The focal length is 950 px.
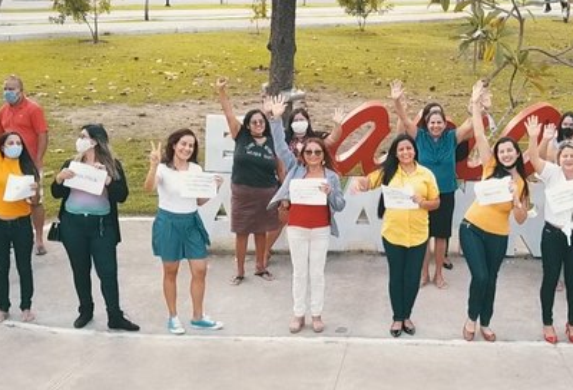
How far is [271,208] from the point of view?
8.15 meters

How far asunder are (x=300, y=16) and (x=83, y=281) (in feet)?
102

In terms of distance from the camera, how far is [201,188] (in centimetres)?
675

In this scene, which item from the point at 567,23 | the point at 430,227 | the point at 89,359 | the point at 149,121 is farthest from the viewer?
the point at 567,23

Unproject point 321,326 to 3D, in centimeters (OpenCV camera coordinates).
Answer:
(26, 98, 710)

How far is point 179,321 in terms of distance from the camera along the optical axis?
7181 millimetres

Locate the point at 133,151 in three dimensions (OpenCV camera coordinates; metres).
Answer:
(-2.10, -0.61, 13.29)

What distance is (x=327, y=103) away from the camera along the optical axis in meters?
17.2

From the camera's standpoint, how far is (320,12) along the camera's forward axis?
4047 cm

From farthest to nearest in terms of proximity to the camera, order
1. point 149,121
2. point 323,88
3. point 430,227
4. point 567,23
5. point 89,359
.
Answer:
1. point 567,23
2. point 323,88
3. point 149,121
4. point 430,227
5. point 89,359

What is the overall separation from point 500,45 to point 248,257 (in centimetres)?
303

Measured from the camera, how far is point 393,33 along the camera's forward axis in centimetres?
3053

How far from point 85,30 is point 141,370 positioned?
23186 mm

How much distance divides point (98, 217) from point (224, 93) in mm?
1515

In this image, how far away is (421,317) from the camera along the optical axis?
24.2 ft

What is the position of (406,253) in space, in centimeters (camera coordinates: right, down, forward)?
(87, 42, 684)

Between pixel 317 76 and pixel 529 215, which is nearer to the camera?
pixel 529 215

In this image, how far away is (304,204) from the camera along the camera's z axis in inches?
273

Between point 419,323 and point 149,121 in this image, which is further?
point 149,121

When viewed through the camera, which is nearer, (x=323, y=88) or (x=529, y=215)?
(x=529, y=215)

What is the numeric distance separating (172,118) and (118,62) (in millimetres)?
6697

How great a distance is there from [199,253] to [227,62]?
16.1 m

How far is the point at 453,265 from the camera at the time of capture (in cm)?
873
